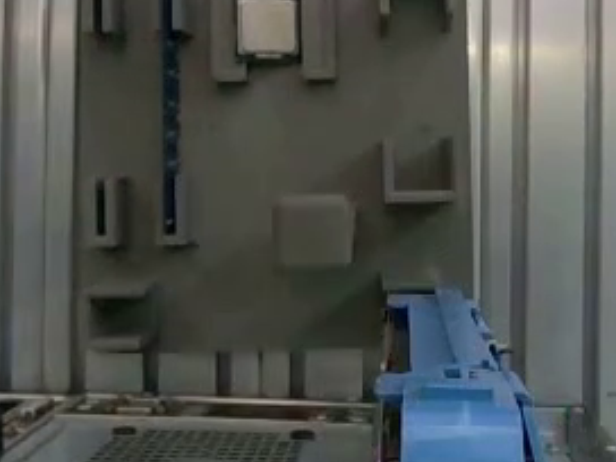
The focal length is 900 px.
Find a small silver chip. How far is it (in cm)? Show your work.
Position in the image: (266, 16)
Edge pixels: (238, 27), (297, 27)
Apparent size = 297 − 238 = 59 px
Actual size ≈ 3.1 cm
Distance = focal length × actual size / apparent size = 900 × 3.1 / 59 = 47.3 cm
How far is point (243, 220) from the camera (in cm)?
48.2
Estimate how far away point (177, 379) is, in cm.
48.6
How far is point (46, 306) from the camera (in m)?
0.49
